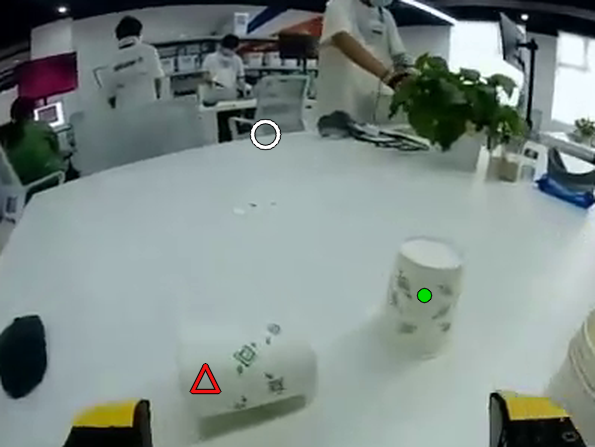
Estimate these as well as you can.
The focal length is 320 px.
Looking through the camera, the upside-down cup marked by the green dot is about 21.5 centimeters away.
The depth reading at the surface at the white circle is 239.1 centimeters.
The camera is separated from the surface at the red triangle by 16.1 centimeters.
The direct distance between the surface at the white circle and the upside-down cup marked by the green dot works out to 232.4 centimeters.
